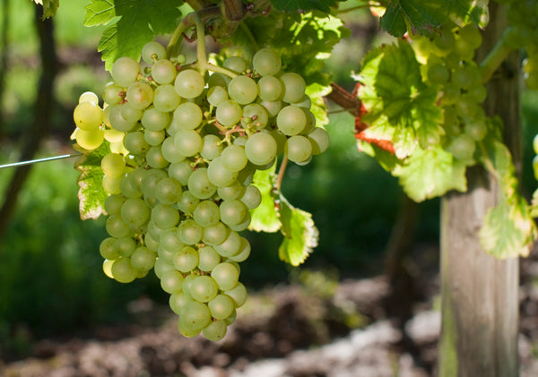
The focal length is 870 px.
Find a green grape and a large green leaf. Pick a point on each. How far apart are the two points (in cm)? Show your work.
Green grape: at (261, 149), depth ≈ 43.6 cm
Large green leaf: at (398, 100), depth ≈ 58.3 cm
Difference across the image ≈ 9.8 cm
Depth difference = 58.3 − 43.6 = 14.7 cm
Distance = √(difference across the image² + depth difference²) = √(9.8² + 14.7²) = 17.7 cm
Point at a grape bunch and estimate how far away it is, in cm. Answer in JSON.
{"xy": [192, 171], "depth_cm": 46.2}
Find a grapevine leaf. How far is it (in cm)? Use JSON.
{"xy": [509, 209], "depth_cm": 67.2}
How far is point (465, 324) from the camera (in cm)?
73.2
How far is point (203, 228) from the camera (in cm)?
46.9
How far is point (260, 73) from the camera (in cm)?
45.6
